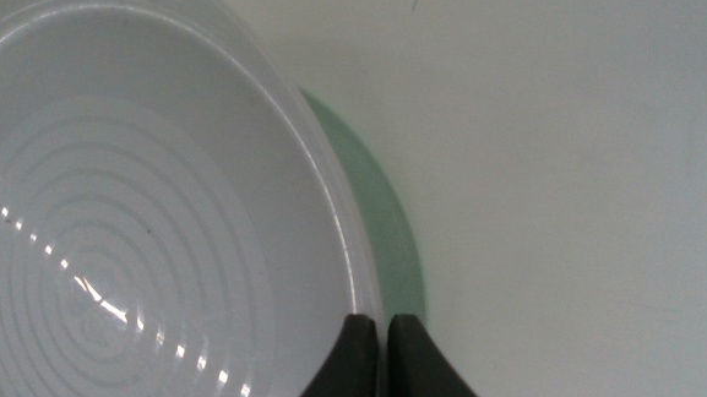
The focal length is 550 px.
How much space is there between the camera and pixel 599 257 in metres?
0.18

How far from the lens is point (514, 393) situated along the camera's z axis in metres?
0.19

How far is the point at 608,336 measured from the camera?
0.18m

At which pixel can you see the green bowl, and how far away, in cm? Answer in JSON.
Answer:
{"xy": [391, 219], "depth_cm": 19.7}

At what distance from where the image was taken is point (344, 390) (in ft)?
0.28

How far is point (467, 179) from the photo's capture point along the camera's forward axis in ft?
0.62

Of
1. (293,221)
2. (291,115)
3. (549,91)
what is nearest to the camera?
(293,221)

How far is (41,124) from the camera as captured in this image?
0.17 metres

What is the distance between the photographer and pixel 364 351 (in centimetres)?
9.7

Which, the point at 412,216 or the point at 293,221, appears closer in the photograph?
the point at 293,221

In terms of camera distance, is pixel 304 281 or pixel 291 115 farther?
pixel 291 115

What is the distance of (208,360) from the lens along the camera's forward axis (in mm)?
160

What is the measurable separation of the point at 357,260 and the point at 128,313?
2.97 inches

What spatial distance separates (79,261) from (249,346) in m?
0.06

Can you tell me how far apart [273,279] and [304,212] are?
0.069 ft

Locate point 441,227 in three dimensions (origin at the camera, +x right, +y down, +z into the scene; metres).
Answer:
(0.031, 0.010, 0.194)

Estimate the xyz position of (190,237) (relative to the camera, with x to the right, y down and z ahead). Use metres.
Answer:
(-0.047, 0.011, 0.159)

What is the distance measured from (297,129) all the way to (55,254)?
0.09 metres
